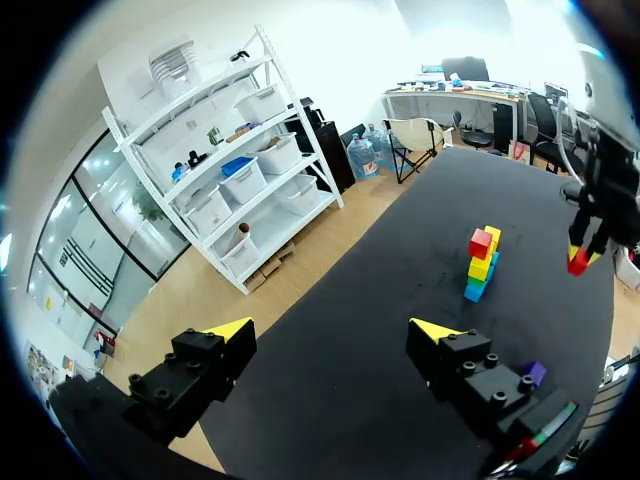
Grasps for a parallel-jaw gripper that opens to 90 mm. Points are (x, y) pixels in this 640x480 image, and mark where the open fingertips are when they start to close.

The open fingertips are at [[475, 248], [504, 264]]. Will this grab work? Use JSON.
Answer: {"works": false, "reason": "finger_hits_object"}

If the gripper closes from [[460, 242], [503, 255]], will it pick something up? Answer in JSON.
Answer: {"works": true}

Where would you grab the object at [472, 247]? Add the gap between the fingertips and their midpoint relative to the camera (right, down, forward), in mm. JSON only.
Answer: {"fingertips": [[469, 238], [498, 251]], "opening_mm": 57, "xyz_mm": [244, 0, 269]}

